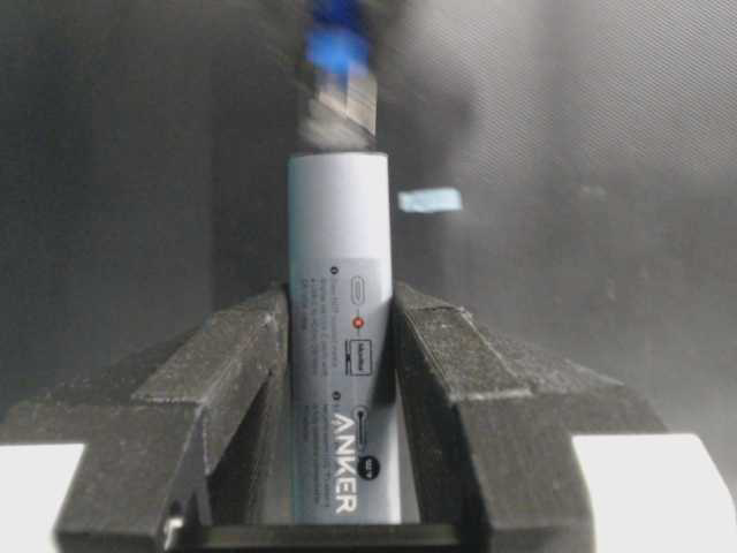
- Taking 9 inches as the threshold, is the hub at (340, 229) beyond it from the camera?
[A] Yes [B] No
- B
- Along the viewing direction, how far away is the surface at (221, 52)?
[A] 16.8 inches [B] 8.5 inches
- B
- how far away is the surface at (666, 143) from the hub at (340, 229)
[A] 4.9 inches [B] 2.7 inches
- A
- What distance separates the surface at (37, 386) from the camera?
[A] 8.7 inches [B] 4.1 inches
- A
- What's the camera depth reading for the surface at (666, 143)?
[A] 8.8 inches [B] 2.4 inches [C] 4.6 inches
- A
